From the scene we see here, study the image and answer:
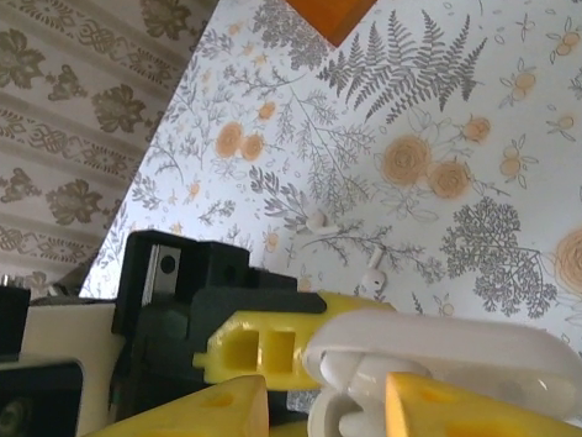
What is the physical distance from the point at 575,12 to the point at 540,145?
93 millimetres

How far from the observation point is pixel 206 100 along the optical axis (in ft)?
1.836

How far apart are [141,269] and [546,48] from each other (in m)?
0.296

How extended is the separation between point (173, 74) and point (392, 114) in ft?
1.344

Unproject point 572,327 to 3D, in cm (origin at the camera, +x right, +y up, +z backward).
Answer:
(16.0, -6.2, -26.2)

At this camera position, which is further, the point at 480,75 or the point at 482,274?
the point at 480,75

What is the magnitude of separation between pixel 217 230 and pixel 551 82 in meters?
0.323

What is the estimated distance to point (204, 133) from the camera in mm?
545

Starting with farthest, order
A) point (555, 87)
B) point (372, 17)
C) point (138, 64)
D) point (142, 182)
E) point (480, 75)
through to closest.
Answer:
point (138, 64) > point (142, 182) > point (372, 17) > point (480, 75) > point (555, 87)

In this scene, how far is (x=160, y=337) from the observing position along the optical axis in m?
0.161

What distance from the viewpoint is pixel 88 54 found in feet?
2.001

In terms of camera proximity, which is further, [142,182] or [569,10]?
[142,182]

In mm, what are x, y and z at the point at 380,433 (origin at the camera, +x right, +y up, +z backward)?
(18, -43, -96)

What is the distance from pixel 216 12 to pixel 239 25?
0.060 m

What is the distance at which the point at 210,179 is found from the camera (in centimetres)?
51.7

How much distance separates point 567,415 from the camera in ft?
0.283

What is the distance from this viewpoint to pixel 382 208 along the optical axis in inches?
14.39

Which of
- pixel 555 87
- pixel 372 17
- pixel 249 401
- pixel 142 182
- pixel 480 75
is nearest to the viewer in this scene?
pixel 249 401

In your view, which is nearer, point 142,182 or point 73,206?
point 142,182

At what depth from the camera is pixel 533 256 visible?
286 millimetres

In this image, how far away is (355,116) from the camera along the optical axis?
1.331 feet

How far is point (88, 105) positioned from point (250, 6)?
0.824ft

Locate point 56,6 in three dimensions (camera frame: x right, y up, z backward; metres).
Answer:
(-0.273, 0.246, -0.569)
